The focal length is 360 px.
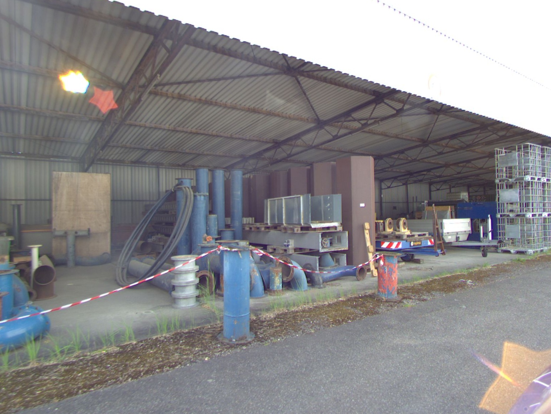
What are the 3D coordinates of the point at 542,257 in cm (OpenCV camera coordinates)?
(772, 141, 1073)

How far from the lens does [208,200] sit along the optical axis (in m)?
8.74

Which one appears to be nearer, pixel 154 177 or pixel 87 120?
pixel 87 120

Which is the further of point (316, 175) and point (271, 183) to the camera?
point (271, 183)

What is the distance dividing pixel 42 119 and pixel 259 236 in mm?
8609

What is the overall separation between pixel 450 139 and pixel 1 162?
2059cm

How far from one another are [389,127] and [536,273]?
948cm

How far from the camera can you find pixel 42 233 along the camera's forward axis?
40.0 feet

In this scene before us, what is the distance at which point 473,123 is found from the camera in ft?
55.9

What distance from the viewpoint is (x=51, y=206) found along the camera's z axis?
404 inches

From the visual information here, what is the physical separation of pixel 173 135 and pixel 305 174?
713 centimetres

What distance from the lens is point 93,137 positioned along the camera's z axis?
13367 millimetres

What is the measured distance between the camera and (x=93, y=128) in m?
13.1

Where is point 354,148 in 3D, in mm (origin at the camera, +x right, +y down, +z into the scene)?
(4272, -3043, 19596)

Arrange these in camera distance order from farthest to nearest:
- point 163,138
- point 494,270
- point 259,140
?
point 259,140 > point 163,138 > point 494,270

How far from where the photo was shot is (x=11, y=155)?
14794mm

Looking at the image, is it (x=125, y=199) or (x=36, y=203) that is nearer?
(x=36, y=203)

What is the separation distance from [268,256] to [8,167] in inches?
513

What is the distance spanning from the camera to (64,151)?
15.4 meters

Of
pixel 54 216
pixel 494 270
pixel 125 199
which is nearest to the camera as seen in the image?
pixel 494 270

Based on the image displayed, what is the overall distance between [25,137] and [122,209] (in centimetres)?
573

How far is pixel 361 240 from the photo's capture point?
8.45 meters

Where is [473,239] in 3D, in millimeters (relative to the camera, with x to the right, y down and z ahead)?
(6361, 1008, 11808)
